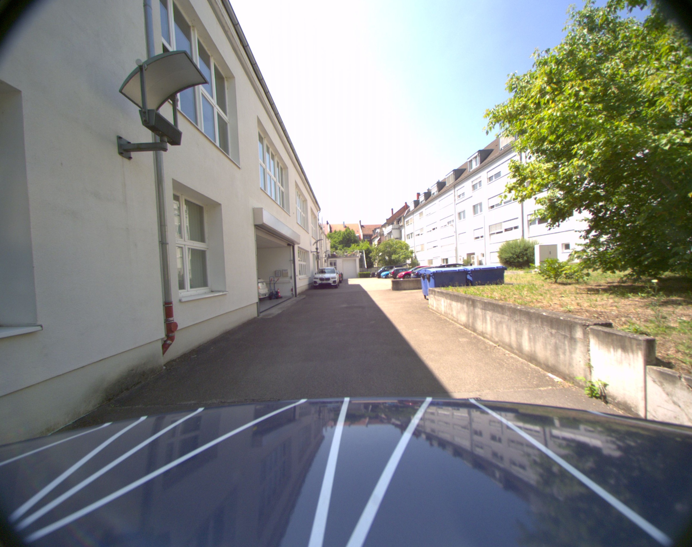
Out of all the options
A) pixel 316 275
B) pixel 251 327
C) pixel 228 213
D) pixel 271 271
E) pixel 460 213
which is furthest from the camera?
pixel 460 213

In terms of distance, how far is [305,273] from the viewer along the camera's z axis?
19.8 m

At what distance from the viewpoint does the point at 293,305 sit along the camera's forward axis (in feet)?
40.0

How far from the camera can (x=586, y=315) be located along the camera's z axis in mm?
3835

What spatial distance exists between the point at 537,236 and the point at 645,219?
22.6m

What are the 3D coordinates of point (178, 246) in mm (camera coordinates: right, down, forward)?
(-3645, -630, 5237)

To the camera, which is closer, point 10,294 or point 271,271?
point 10,294

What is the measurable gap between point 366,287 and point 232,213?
14986 millimetres

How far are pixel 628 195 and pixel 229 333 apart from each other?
32.3 feet

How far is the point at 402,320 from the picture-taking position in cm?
746

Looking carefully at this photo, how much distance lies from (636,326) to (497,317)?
159 cm

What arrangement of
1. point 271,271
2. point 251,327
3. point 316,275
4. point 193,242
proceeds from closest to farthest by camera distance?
point 193,242, point 251,327, point 271,271, point 316,275

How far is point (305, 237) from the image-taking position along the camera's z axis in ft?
61.5

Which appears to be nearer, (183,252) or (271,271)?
(183,252)

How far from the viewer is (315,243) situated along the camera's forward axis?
79.4ft

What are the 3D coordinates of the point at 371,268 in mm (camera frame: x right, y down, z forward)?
(5451, -1831, 55099)

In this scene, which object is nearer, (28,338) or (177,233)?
(28,338)

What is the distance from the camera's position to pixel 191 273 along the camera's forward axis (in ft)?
19.9

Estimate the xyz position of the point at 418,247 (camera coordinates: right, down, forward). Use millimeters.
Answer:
(14273, -5848, 49039)

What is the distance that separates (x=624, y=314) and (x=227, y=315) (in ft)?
25.5

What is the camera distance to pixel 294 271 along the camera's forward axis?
1469 centimetres

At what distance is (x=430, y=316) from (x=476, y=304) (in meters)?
2.25

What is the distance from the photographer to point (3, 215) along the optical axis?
227 centimetres
